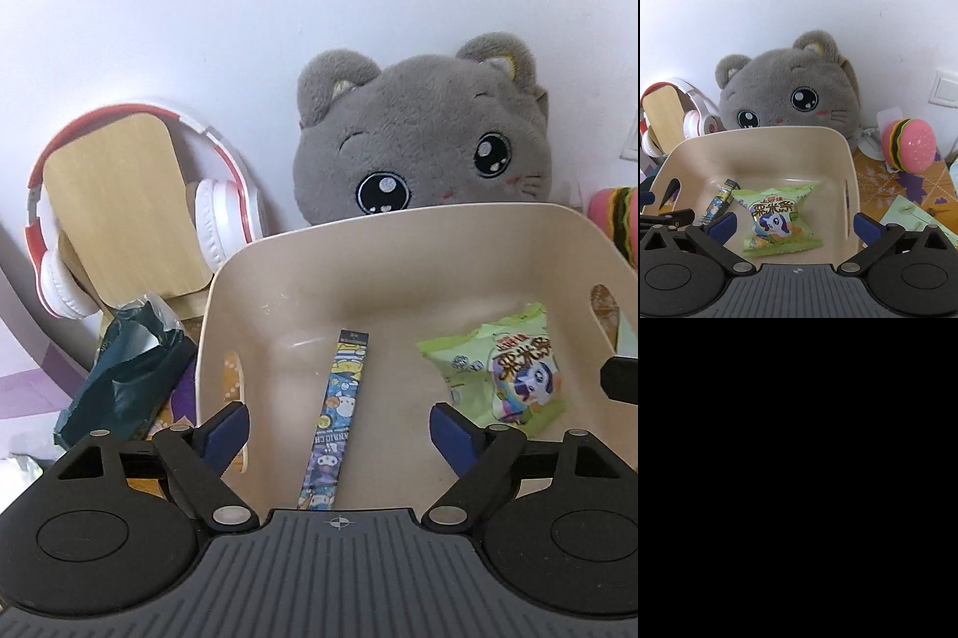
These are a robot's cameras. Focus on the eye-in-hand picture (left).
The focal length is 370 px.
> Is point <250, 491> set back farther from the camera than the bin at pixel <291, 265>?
no
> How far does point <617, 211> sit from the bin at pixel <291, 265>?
32.8 centimeters
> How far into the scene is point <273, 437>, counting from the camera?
27.5 centimeters
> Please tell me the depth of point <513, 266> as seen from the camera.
28.5 centimeters
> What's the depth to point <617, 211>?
26.9 centimeters
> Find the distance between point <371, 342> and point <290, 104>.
22.1 centimeters
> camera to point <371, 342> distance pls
31.5 centimeters
